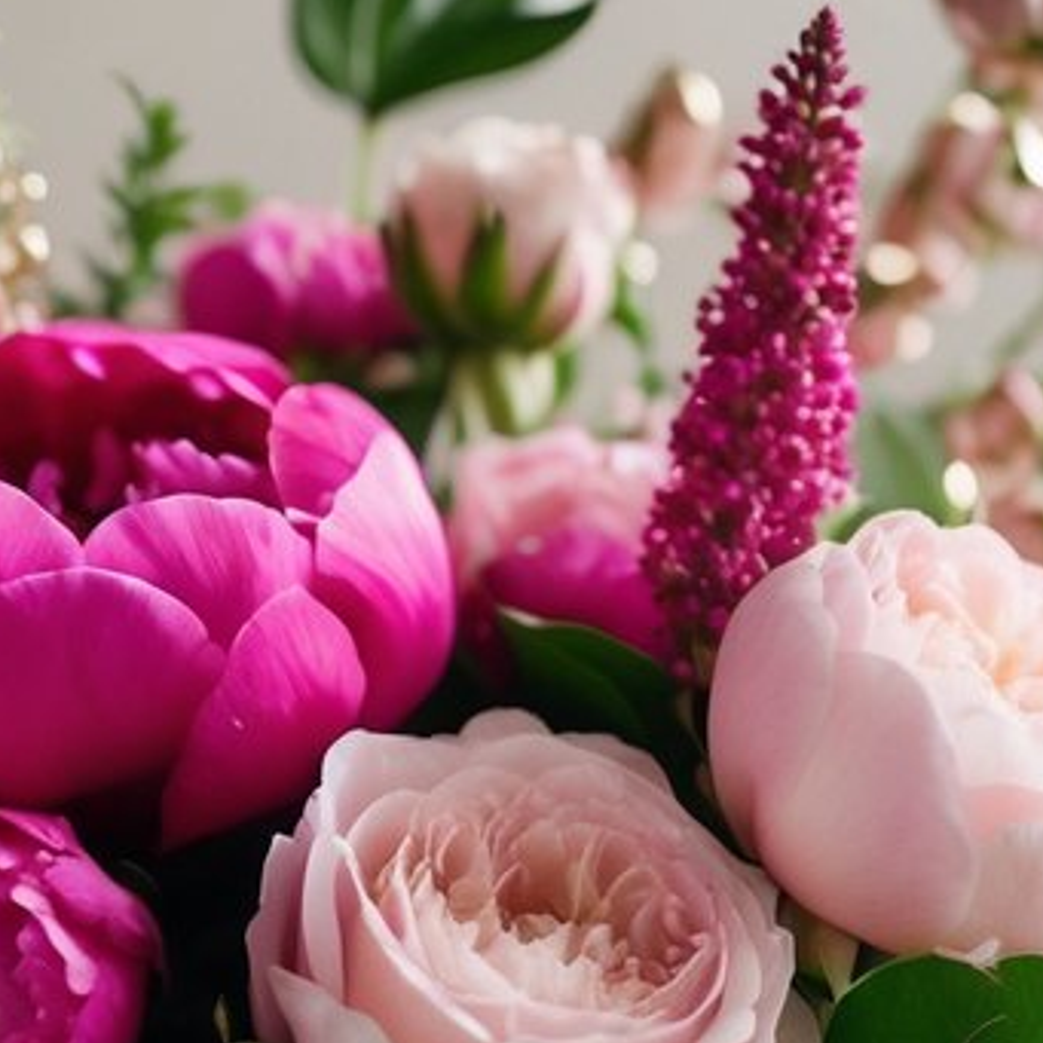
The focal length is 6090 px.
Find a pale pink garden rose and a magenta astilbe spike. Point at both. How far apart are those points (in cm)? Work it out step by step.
Pale pink garden rose: pixel (527, 980), depth: about 92.1 cm
Magenta astilbe spike: pixel (769, 362), depth: about 94.8 cm
Gap in the image plane: about 10.3 cm
Depth gap = 94.8 - 92.1 = 2.7 cm
Straight-line distance = sqrt(gap in the image plane^2 + depth gap^2) = sqrt(10.3^2 + 2.7^2) = 10.6 cm
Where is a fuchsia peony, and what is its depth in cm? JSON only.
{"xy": [81, 585], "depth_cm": 93.8}
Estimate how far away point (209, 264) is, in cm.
110.8
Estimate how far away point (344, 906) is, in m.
0.93
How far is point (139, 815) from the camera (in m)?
0.98
